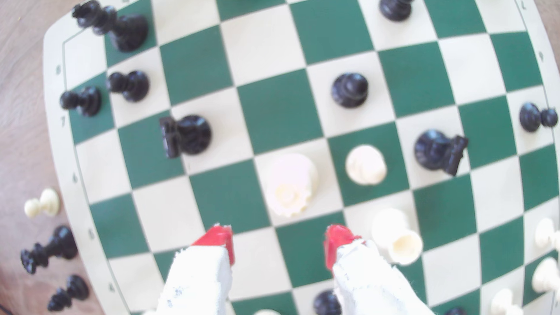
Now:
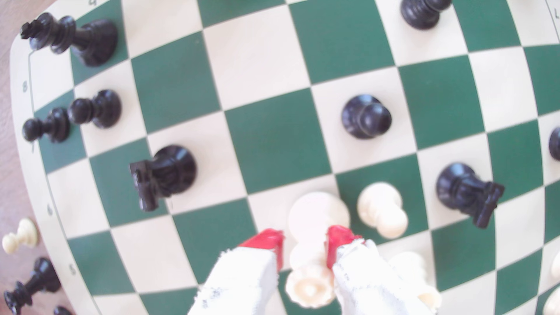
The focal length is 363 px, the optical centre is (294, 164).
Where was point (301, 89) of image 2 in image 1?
[298, 70]
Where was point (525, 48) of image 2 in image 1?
[491, 35]
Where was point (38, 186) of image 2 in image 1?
[66, 157]
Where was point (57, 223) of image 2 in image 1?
[81, 190]
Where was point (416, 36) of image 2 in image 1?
[392, 26]
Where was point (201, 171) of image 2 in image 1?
[215, 136]
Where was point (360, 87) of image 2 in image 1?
[346, 68]
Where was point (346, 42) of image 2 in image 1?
[334, 32]
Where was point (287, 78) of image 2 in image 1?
[286, 60]
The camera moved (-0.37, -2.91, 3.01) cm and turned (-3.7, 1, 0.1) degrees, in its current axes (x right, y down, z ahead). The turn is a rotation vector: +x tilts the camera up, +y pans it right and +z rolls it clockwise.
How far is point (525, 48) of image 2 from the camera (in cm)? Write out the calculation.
In image 1: (491, 35)
Lens distortion: too large to triangulate
Estimated depth ≈ 13.8 cm
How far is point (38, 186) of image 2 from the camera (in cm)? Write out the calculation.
In image 1: (66, 157)
Lens distortion: too large to triangulate
Estimated depth ≈ 15.5 cm
